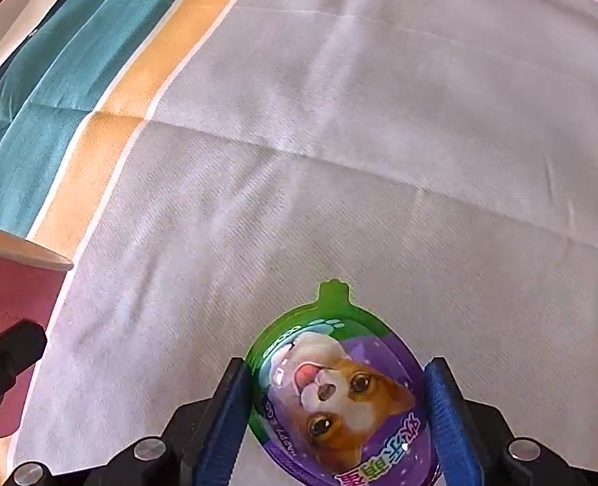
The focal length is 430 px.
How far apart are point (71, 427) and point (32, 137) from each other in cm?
21.7

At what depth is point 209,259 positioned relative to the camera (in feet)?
0.70

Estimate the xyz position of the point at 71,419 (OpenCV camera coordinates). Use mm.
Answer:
(-128, 94, 196)

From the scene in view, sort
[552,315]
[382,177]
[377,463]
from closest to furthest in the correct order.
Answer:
[377,463] < [552,315] < [382,177]

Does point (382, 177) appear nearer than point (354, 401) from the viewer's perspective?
No

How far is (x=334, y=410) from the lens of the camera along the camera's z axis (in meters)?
0.10

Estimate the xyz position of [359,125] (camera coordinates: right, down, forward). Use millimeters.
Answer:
(32, -65, 226)

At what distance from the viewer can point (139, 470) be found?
68 mm

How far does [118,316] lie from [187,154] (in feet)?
0.33

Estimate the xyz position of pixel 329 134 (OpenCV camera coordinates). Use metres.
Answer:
(0.016, -0.060, 0.228)

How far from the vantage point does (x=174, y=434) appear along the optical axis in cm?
8.5

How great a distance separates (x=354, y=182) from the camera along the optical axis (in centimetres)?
21.5

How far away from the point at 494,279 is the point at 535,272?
0.071 feet

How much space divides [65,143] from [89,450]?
204mm

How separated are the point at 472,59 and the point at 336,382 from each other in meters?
0.22

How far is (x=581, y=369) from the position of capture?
0.516 feet

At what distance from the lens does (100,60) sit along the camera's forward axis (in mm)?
296

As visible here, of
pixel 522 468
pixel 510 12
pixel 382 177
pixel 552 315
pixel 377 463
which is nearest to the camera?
pixel 522 468

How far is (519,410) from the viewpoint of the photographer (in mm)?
158

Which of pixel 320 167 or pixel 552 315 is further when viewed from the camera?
pixel 320 167

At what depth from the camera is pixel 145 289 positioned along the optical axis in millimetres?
215

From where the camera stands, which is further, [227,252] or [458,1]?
[458,1]
